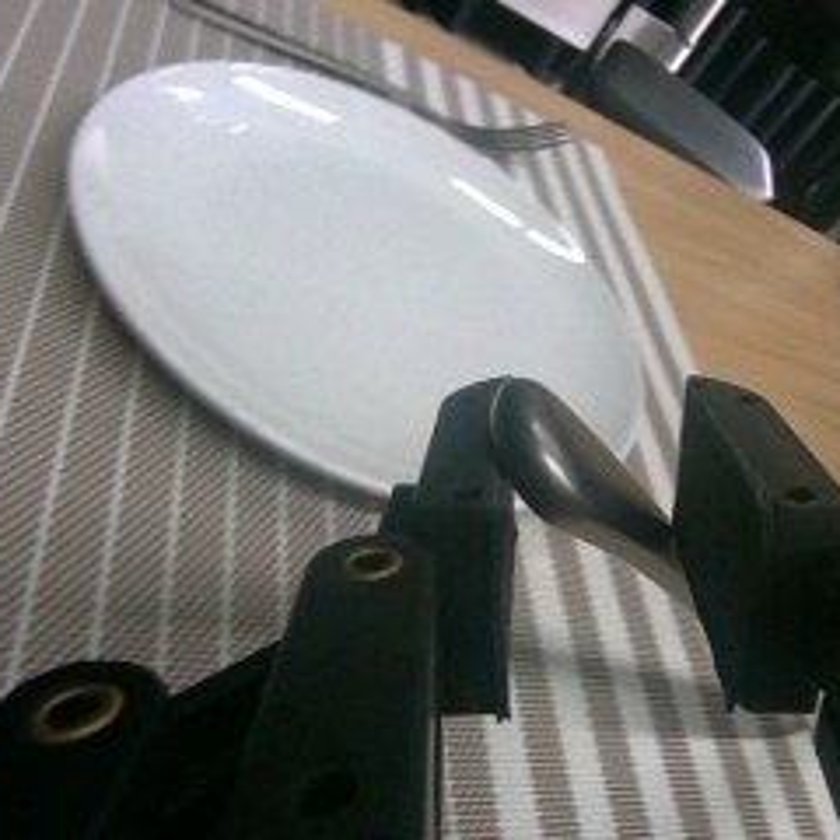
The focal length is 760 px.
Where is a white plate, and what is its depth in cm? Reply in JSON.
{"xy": [341, 274], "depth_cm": 26.0}
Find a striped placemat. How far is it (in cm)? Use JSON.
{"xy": [40, 523], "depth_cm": 16.1}
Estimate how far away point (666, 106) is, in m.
1.240
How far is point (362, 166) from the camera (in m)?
0.304
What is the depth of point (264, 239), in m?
0.250
